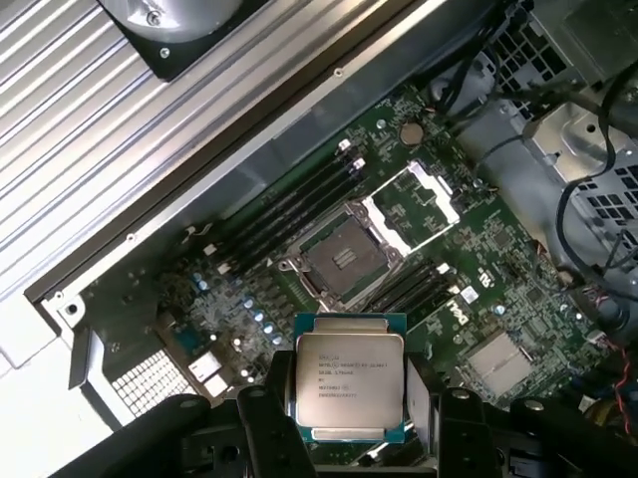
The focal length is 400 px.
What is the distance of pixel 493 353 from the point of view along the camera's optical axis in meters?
0.34

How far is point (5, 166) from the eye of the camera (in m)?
0.38

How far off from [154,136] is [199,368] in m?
0.22

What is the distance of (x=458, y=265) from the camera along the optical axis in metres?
0.35

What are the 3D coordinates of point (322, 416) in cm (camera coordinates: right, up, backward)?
(0.1, -6.9, -15.6)

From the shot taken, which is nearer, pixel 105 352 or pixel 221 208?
pixel 105 352

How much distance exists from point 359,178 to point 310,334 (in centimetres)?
21.7

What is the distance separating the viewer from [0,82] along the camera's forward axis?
1.240 ft

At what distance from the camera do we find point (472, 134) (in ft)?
1.19

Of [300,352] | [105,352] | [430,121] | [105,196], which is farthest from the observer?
[105,196]

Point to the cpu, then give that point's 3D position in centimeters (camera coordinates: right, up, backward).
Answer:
(349, 378), at (1.2, -5.4, -15.5)

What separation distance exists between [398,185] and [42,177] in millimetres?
342

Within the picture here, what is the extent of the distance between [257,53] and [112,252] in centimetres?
25.3

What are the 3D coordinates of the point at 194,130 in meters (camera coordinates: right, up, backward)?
(-0.119, 0.108, -0.375)

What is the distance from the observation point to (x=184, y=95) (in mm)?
375

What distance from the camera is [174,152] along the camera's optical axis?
1.233 feet

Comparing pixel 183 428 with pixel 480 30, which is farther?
pixel 480 30

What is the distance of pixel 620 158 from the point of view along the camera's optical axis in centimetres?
28.5
